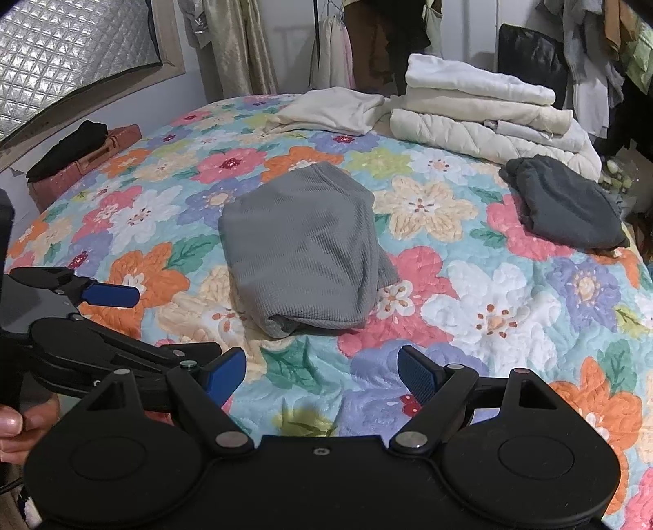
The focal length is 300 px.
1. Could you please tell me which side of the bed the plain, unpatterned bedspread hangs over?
The bedspread is not plain; it is covered in a colourful floral pattern.
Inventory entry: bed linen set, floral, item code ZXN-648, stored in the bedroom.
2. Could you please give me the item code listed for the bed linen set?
ZXN-648
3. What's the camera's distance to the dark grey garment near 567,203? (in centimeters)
It's about 38 centimetres away.
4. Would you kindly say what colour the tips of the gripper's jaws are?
The tips of the jaws are blue.
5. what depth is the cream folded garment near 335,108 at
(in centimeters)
Estimated at 68 centimetres.
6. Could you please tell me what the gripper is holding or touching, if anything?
The gripper jaws appear open and are not holding anything.
